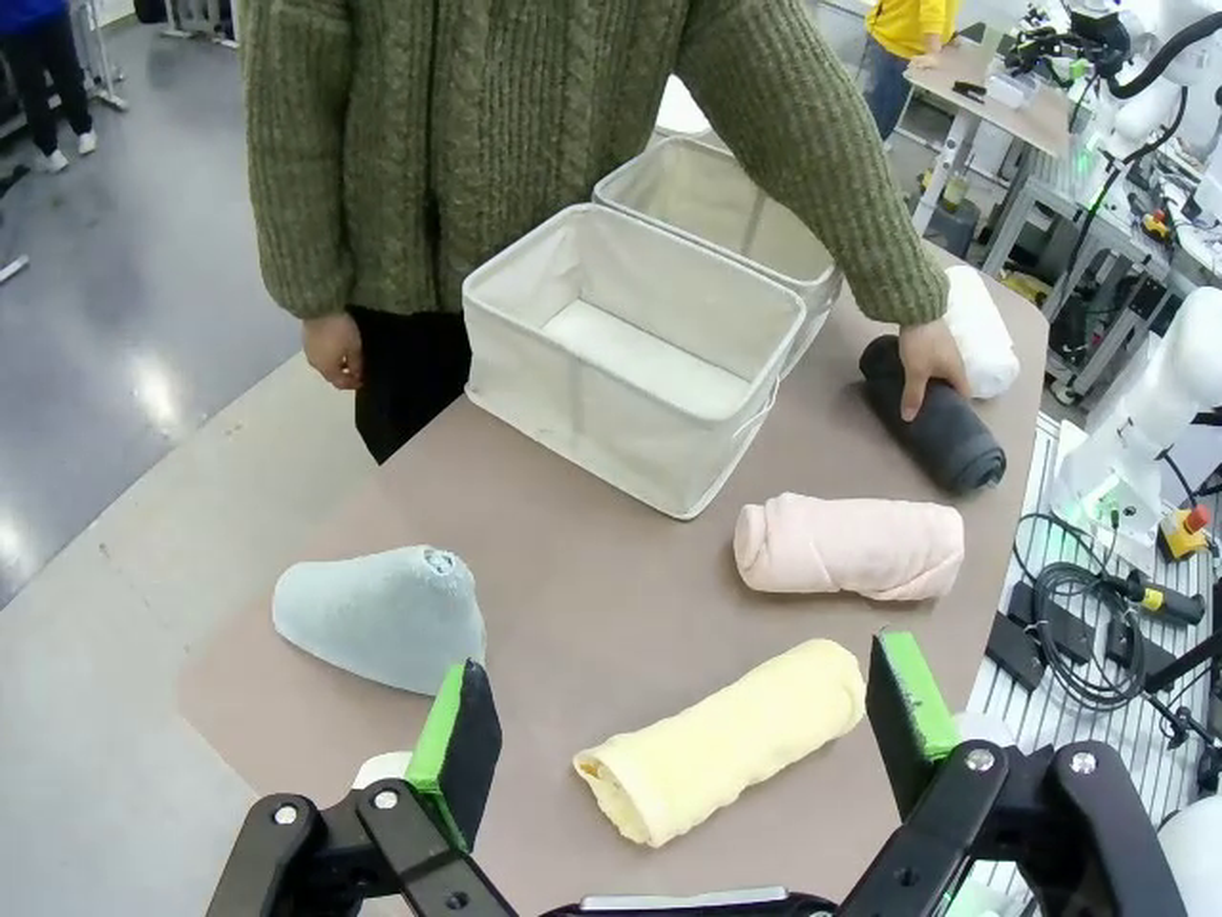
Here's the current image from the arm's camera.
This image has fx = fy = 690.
Give the yellow roll's coordinates in the camera frame, in centimeters, with axes x right, y down, z forward. Answer: 3.6, 21.1, 43.6
